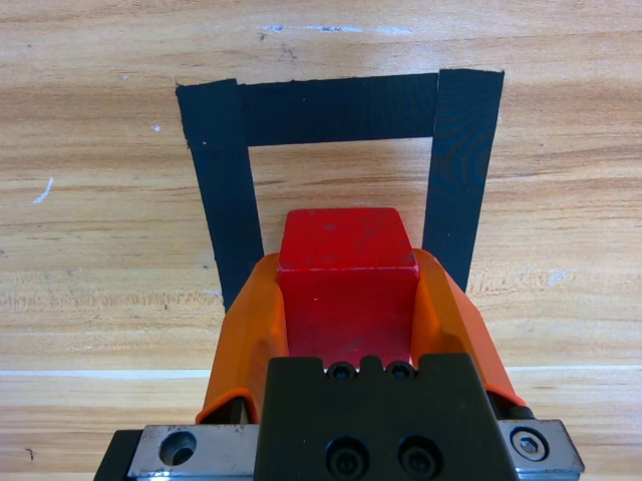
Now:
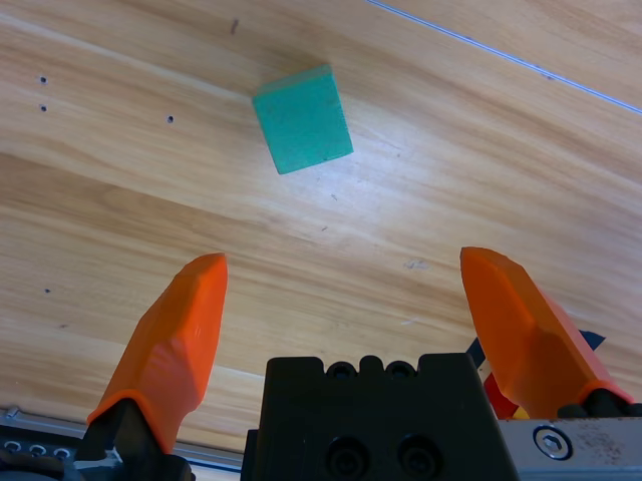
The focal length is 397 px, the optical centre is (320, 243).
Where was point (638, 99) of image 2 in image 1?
out of view
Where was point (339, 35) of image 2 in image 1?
out of view
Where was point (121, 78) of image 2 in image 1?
out of view
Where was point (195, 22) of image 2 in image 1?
out of view
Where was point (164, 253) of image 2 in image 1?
out of view
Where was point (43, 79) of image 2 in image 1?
out of view
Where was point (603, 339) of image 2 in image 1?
[500, 79]
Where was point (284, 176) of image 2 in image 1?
out of view
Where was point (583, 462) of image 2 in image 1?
on the gripper
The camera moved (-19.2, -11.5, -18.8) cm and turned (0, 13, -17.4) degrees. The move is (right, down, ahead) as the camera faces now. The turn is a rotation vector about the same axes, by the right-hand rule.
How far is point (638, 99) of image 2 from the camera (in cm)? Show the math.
Same point in image 1: out of view, so can't triangulate
Depth by eye ≈ 22.4 cm
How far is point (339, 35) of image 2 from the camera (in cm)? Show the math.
Same point in image 1: out of view, so can't triangulate
Depth by eye ≈ 20.6 cm
